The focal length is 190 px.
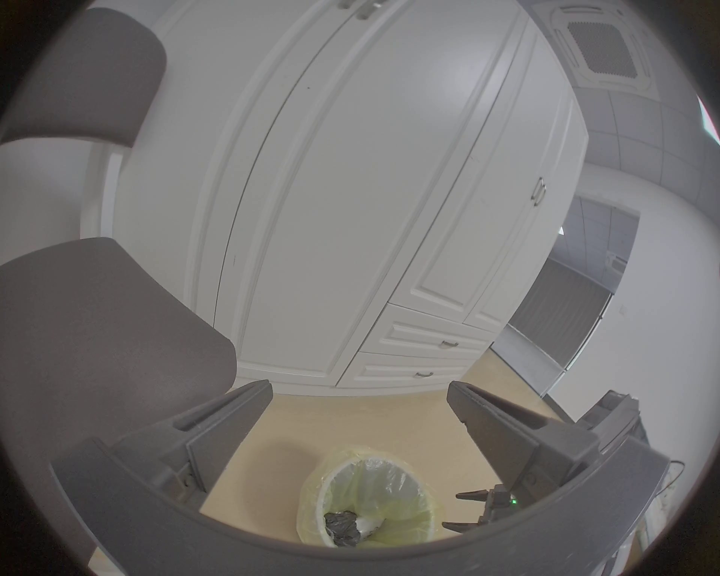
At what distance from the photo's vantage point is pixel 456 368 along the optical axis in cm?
91.3

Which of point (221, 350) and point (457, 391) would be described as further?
point (221, 350)

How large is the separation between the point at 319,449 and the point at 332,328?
0.38 meters

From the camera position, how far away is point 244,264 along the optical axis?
35.3 centimetres

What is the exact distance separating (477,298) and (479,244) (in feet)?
0.76

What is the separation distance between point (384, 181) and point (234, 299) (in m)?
0.40

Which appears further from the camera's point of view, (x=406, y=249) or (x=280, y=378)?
(x=280, y=378)

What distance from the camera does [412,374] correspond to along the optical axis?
2.511 feet

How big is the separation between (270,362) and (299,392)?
7.58 inches

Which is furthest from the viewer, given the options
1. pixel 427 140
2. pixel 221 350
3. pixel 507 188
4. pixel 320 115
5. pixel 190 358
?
pixel 507 188

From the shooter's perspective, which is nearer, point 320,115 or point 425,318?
point 320,115

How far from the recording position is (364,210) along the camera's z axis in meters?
0.38

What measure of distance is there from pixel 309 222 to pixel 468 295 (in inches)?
22.79

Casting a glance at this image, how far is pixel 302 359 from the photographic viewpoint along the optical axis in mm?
525

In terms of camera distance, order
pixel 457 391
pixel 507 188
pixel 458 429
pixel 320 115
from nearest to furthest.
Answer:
pixel 457 391 < pixel 320 115 < pixel 507 188 < pixel 458 429

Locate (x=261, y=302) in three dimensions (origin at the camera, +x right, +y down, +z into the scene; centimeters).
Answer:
(-21.7, 2.9, 40.3)

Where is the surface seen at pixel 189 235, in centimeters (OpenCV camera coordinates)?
(-32.1, -10.1, 28.6)

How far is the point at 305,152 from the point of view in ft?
0.96

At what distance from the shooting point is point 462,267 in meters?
0.56

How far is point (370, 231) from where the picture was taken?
407mm

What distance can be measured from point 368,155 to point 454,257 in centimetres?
36.6

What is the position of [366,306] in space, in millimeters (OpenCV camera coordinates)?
(19, 46, 504)

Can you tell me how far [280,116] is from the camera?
0.811ft
